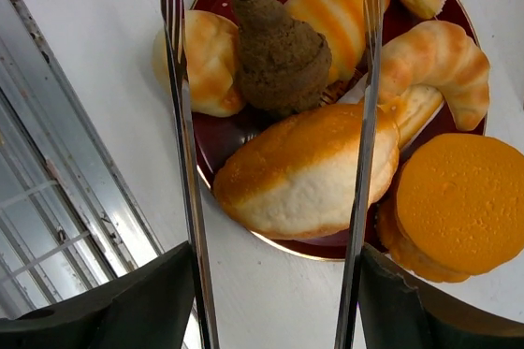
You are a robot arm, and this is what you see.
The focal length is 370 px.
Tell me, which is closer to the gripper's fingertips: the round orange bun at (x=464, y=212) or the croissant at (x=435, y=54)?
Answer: the round orange bun
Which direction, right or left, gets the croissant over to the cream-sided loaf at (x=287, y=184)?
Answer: left
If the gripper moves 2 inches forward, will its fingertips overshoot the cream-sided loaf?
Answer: no
